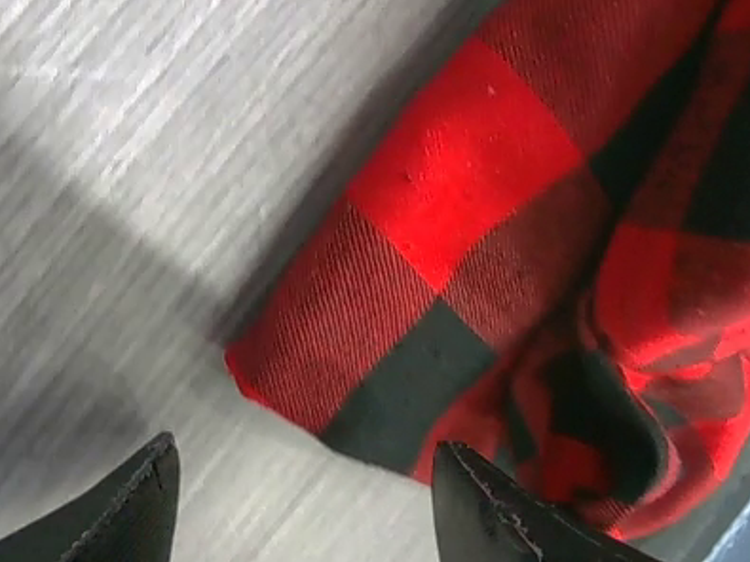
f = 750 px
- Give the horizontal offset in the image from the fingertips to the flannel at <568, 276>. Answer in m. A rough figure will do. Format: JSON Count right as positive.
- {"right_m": 0.06}
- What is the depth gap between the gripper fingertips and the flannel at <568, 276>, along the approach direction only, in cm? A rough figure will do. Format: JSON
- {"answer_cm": 4}
